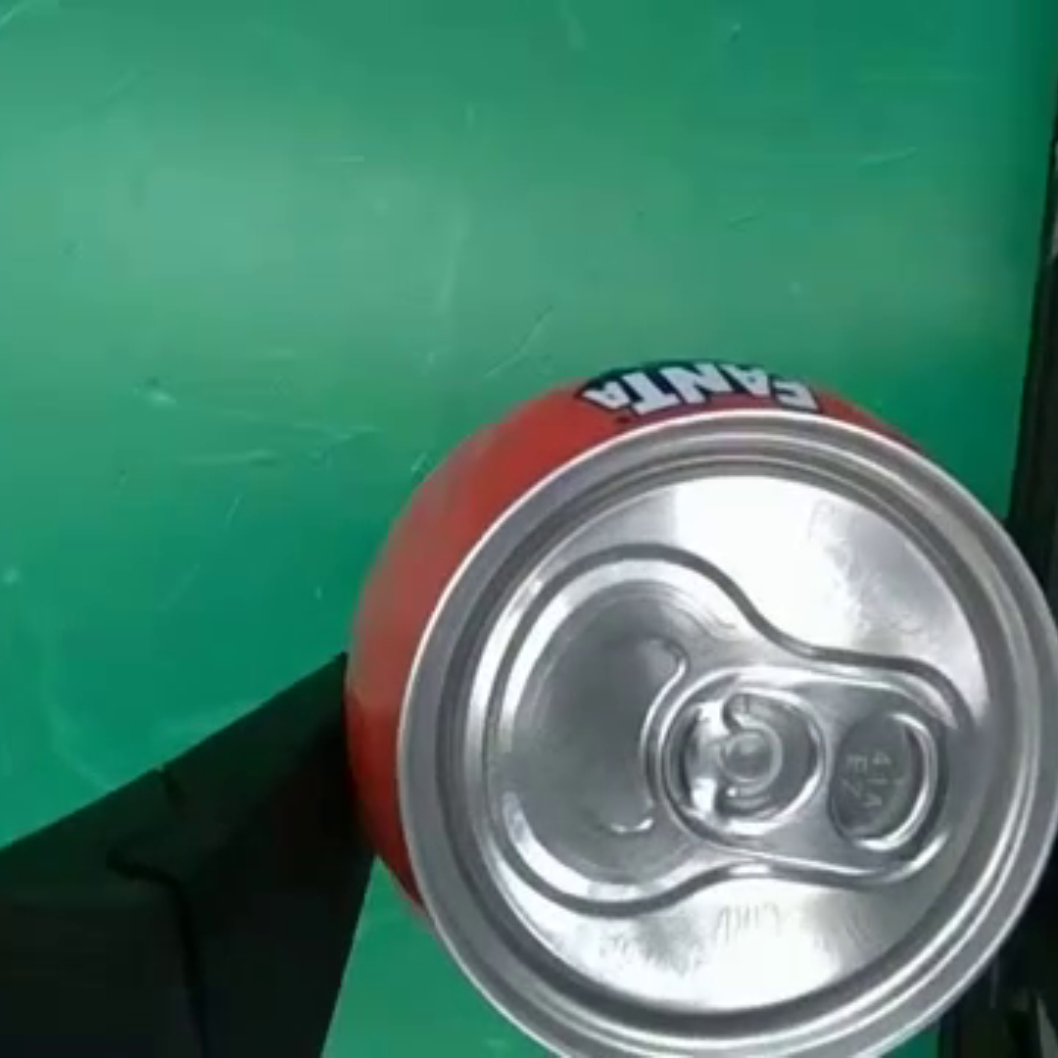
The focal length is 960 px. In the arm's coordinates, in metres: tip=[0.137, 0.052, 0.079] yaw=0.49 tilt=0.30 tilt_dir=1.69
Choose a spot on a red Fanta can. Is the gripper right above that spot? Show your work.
Red Fanta can: at (709, 747)
Going straight down, the gripper lands at: (682, 698)
Offset right in the picture ≈ -0.005 m, after correcting for the viewing angle (in raw pixels, the point is right of the landing spot)
Offset up in the picture ≈ 0.004 m
Picture right, in the arm's axes = (cos(yaw), sin(yaw)) = (cos(0.49), sin(0.49)) = (0.882, 0.471)
Picture up, in the arm's axes = (-sin(yaw), cos(yaw)) = (-0.471, 0.882)
Move = offset right × picture right + offset up × picture up = -0.005 × (0.882, 0.471) + 0.004 × (-0.471, 0.882) = (-0.006, 0.001) m
Goal = tip + move = (0.137, 0.052) + (-0.006, 0.001) = (0.131, 0.053) m
Length of the move = √((-0.006)² + 0.001²) = 0.006 m
Lined up (within 0.02 m)? 0.006 < 0.02, so yes
